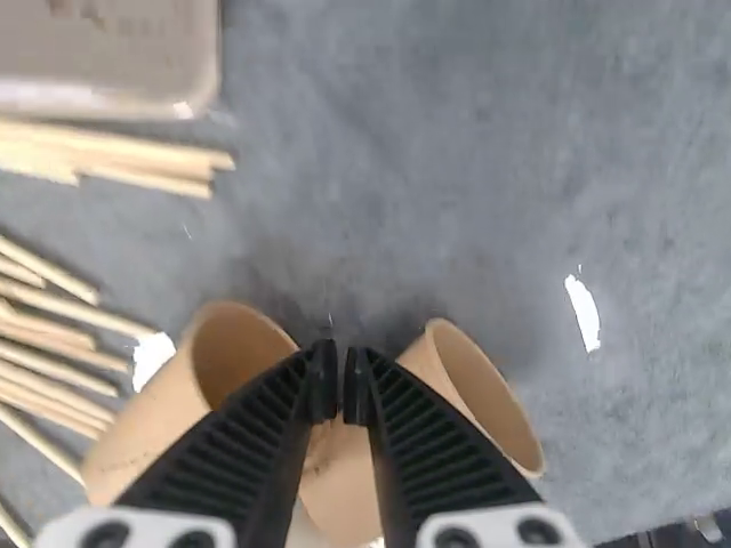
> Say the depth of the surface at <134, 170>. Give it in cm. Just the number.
22.4
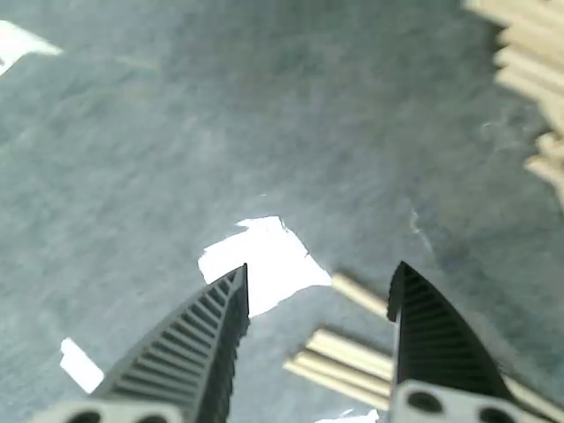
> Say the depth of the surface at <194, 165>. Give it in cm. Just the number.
17.3
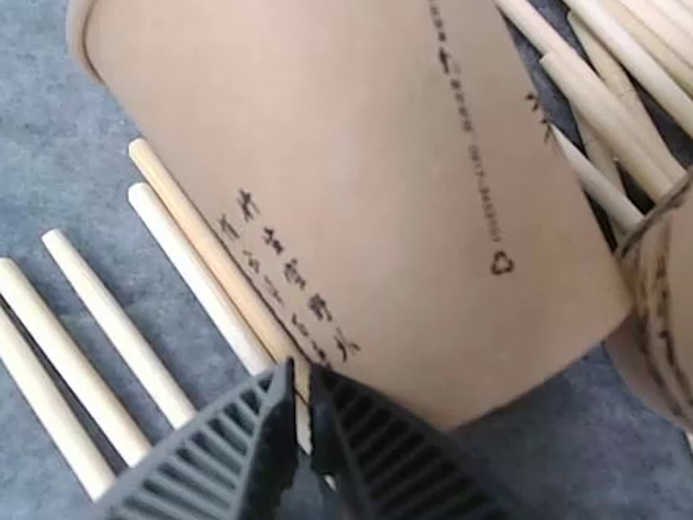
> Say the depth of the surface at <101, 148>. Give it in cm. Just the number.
16.3
